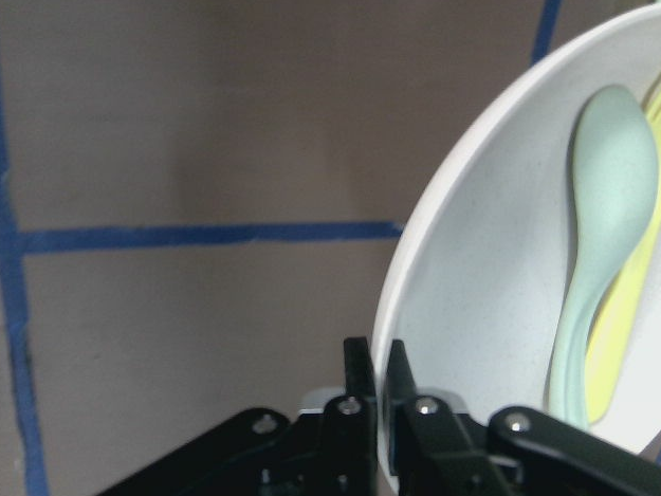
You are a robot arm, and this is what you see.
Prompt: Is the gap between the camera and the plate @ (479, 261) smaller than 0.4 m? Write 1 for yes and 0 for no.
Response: 1

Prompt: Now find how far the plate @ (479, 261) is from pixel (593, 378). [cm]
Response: Around 9.6 cm, point to point.

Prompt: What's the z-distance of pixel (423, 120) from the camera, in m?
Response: Pixel (423, 120) sits about 0.244 m away.

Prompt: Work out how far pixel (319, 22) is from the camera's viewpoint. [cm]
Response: Roughly 21.2 cm.

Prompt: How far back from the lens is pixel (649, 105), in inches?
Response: 7.3 in, roughly.

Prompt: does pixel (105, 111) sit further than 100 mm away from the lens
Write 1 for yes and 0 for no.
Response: 1

